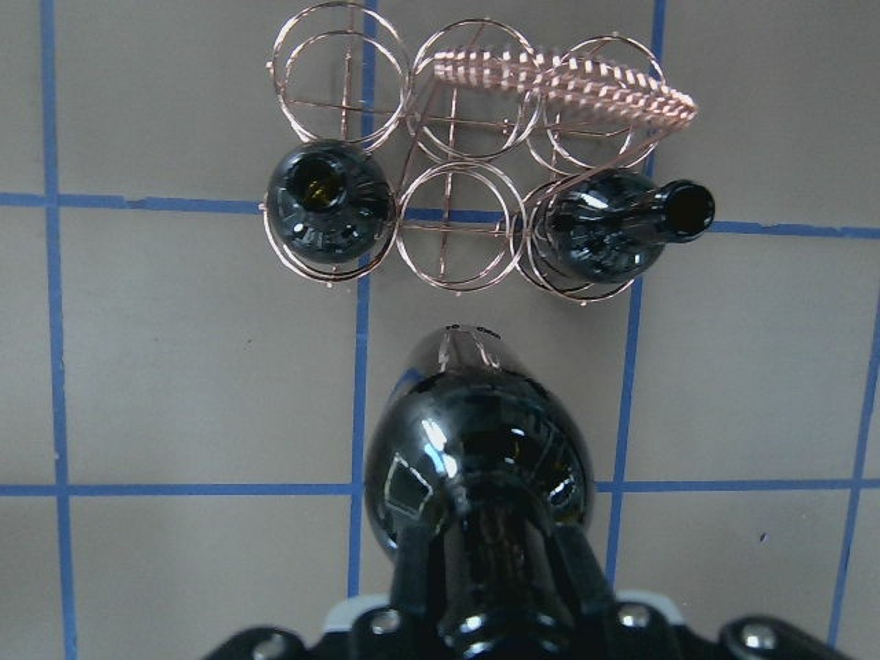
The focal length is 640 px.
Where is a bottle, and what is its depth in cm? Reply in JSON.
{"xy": [327, 195], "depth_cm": 27.2}
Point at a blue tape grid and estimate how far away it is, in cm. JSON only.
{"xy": [50, 200], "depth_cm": 49.6}
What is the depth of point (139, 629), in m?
0.556
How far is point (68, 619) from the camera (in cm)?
54.7
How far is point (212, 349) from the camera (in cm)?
52.7
